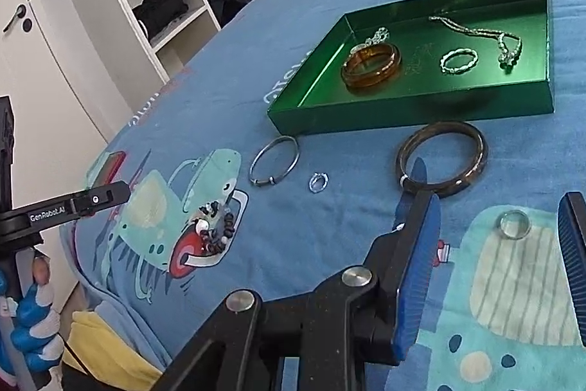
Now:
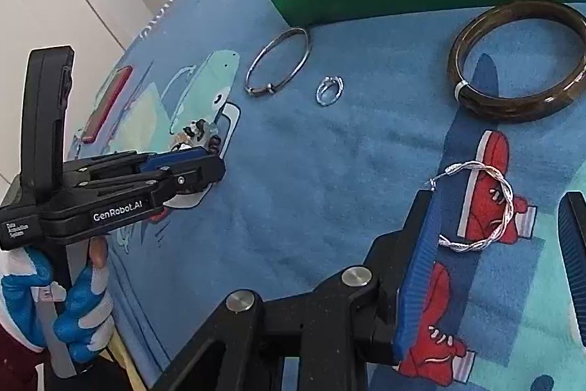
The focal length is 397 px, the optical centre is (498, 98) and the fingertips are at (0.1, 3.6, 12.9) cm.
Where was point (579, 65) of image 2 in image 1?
[474, 162]
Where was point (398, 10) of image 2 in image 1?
[360, 127]
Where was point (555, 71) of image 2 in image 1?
[461, 166]
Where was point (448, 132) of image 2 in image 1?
[397, 205]
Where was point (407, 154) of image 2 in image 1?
[373, 220]
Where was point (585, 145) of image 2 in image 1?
[476, 208]
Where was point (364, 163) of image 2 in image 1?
[346, 227]
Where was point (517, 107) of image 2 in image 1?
[438, 189]
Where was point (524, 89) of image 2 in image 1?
[442, 178]
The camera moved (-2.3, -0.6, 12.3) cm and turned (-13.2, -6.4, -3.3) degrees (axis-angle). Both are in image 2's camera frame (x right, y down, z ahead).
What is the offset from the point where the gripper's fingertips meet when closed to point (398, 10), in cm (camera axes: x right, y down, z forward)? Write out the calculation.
Match in image 1: (360, 127)
Lens distortion: too large to triangulate
Estimated depth ~ 25.5 cm
Right of the camera ~ -6.8 cm
Down from the camera ~ -5.9 cm
From the fingertips = (right, down, depth) - fingertips = (-6.8, -5.9, 25.5) - (0.1, 3.6, 12.9) = (-6.9, -9.5, 12.6) cm
Between the fingers? no
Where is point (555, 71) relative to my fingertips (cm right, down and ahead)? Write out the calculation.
Match in image 1: (461, 166)
Lens distortion: small
Corrected for the turn = (461, 166) rotated by (13.2, 6.4, 3.3) degrees = (505, 73)
Disparity in x = 505 - 555 = -50 px
Pixels from centre = 505 - 498 = 7 px
Depth = (focal length * move right - pixels from centre * move ahead) / disparity = (397 * (-2.3) - 7 * 12.3) / (-50) = (-913.1 - 86.1) / (-50) = -999.2 / (-50) = 20.0 cm
Right of the camera = (x - centre x) * depth / focal length = (555 - 498) * 20.0 / 397 = 2.9 cm
Down from the camera = (y - centre y) * depth / focal length = (71 - 98) * 20.0 / 397 = -1.4 cm
From the fingertips = (right, down, depth) - fingertips = (2.9, -1.4, 20.0) - (0.1, 3.6, 12.9) = (2.8, -5.0, 7.1) cm
Between the fingers? no
